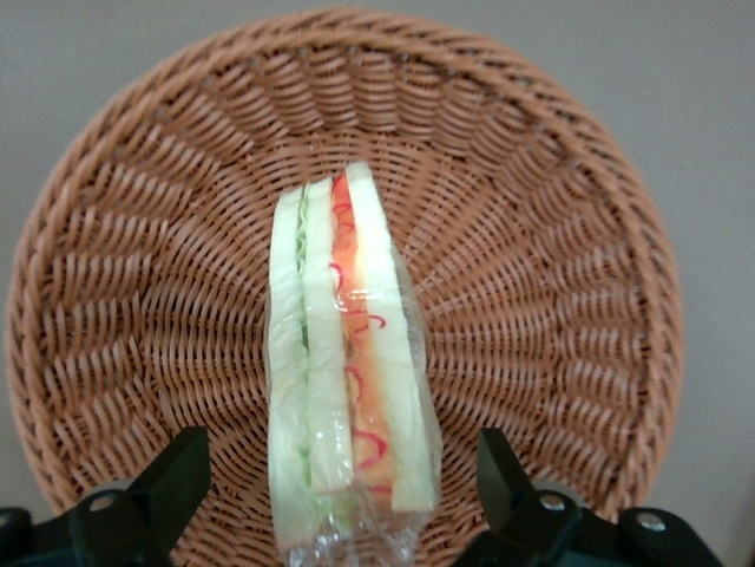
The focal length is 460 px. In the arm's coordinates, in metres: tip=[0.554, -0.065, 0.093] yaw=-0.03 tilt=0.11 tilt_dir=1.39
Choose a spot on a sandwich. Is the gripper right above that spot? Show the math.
Sandwich: pixel (345, 354)
Where the gripper would land: (346, 436)
Error right in the image ≈ 0.000 m
Error up in the image ≈ 0.034 m
Image right, in the arm's axes = (cos(yaw), sin(yaw)) = (cos(-0.03), sin(-0.03)) = (1.000, -0.030)
Image up, in the arm's axes = (-sin(yaw), cos(yaw)) = (0.030, 1.000)
Move = error right × image right + error up × image up = 0.000 × (1.000, -0.030) + 0.034 × (0.030, 1.000) = (0.001, 0.034) m
Target = tip + move = (0.554, -0.065) + (0.001, 0.034) = (0.555, -0.031) m
Length of the move = √(0.001² + 0.034²) = 0.034 m
Lined up (within 0.02 m)? 0.034 ≥ 0.02, so no
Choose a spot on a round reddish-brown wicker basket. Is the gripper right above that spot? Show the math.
Round reddish-brown wicker basket: pixel (555, 272)
Where the gripper would land: (346, 436)
Error right in the image ≈ 0.102 m
Error up in the image ≈ 0.057 m
Image right, in the arm's axes = (cos(yaw), sin(yaw)) = (cos(-0.03), sin(-0.03)) = (1.000, -0.030)
Image up, in the arm's axes = (-sin(yaw), cos(yaw)) = (0.030, 1.000)
Move = error right × image right + error up × image up = 0.102 × (1.000, -0.030) + 0.057 × (0.030, 1.000) = (0.104, 0.054) m
Target = tip + move = (0.554, -0.065) + (0.104, 0.054) = (0.658, -0.011) m
Length of the move = √(0.104² + 0.054²) = 0.117 m
Lined up (within 0.02 m)? 0.117 ≥ 0.02, so no
